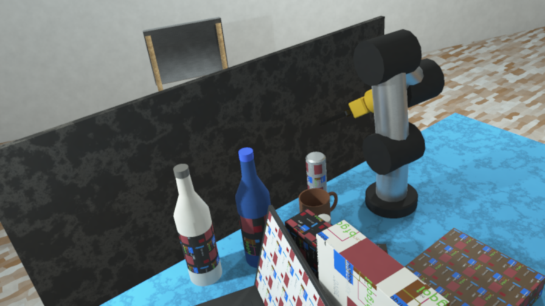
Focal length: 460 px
The photo places the can @ (316, 170) at a depth of 1228 mm.
Of pixel (466, 226) and the bottle @ (196, 232), the camera is closer to the bottle @ (196, 232).
The distance between the lens and pixel (174, 121) is 1377 mm.
The z-distance from the camera to pixel (278, 280) is 894 mm.
From the bottle @ (196, 232) to the can @ (316, 170) it is 395 mm.
The distance of pixel (174, 121) from pixel (466, 226) is about 853 mm.
From the viewpoint of this photo, pixel (379, 208) is 1188 mm away.
The estimated depth of pixel (508, 278) from the camera is 923 mm.
